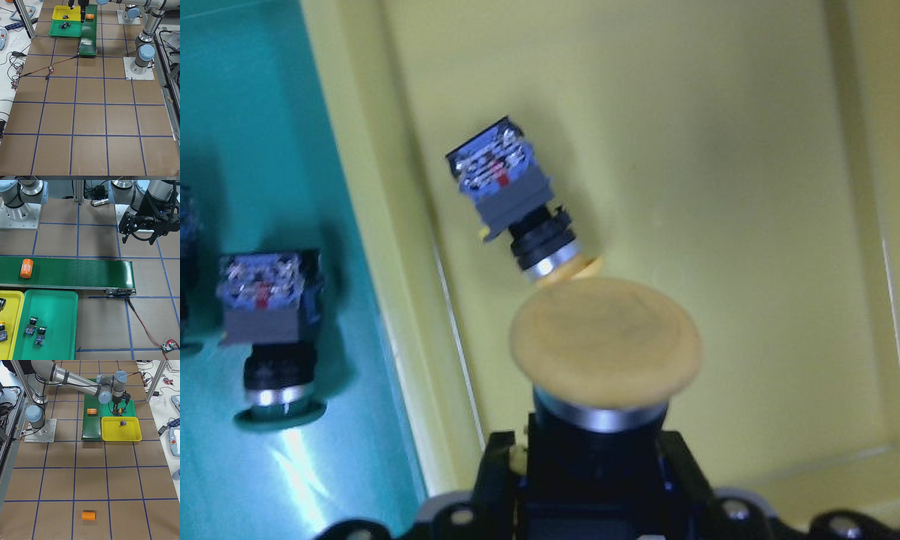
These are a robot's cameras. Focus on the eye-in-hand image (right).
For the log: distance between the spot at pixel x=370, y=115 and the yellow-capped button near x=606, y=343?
Roughly 16.0 cm.
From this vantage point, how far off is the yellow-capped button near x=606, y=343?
Roughly 12.0 cm from the viewpoint.
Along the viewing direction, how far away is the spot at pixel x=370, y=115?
I'd say 22.9 cm.
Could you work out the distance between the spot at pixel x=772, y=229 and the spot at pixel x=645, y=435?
Approximately 18.1 cm.
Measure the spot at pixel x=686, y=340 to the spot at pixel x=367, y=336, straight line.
Close to 18.5 cm.
